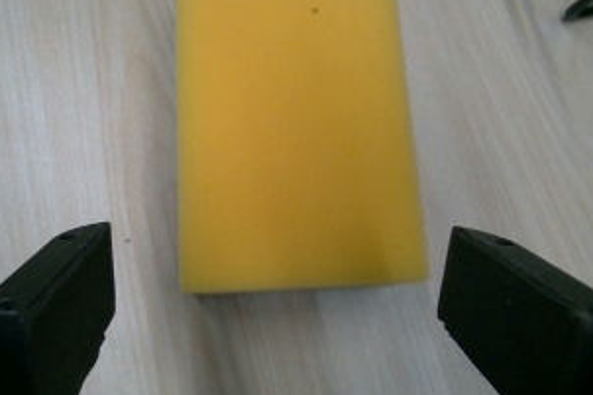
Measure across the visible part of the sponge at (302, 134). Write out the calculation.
Actual size ~ 6.7 cm
Edges: (179, 136), (411, 133)
Apparent size = sqrt((411 - 179)**2 + (136 - 133)**2) = 232 px
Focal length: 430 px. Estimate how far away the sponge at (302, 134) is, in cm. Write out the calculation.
Depth = focal length * actual size / apparent size = 430 * 6.7 / 232 = 12.4 cm
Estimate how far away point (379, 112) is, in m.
0.124
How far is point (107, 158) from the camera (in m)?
0.154
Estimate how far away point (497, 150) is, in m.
0.161
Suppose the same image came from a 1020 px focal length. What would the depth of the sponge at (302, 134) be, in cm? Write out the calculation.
Depth = focal length * actual size / apparent size = 1020 * 6.7 / 232 = 29.5 cm
